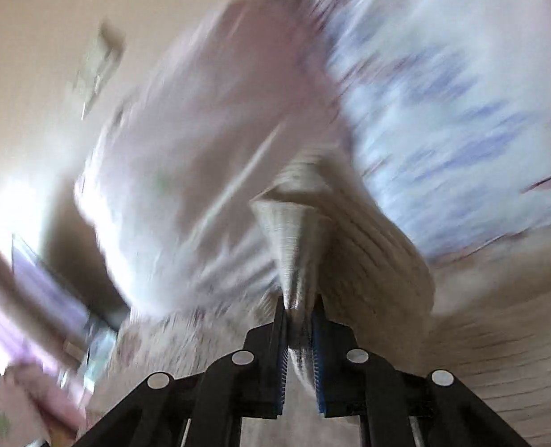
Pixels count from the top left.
> is pixel column 320, row 115 nearer to camera compared to pixel column 450, row 356
(yes/no)
No
> Estimate depth: pixel column 236, row 7.
222 mm
> Is the separation between pixel column 357, row 148 and the camera under 480 mm? (yes/no)
Yes
> Pixel column 474, row 35 is less than 80 mm from camera, true? (yes/no)
No
> How far from the camera would you say pixel column 256, row 175 is?
276 mm
> Has pixel column 119, row 175 got more than 200 mm of space between it and the camera? (yes/no)
Yes
